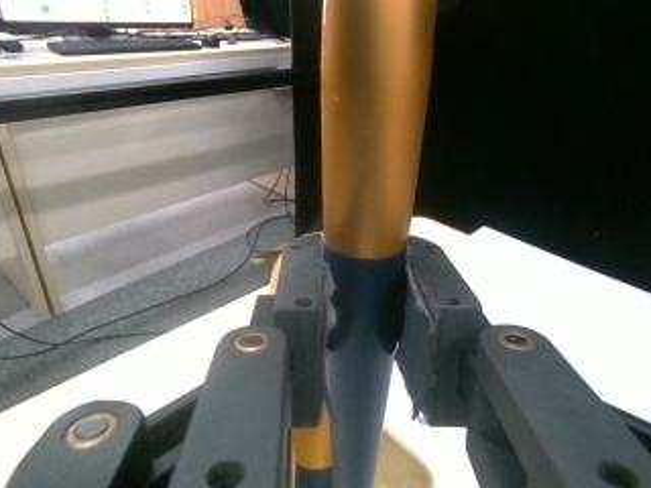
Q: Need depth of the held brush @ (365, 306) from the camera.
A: approximately 8.8cm
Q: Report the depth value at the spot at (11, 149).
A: approximately 108.8cm
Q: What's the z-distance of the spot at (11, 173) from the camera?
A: approximately 110.9cm
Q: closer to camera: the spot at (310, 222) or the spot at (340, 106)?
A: the spot at (340, 106)
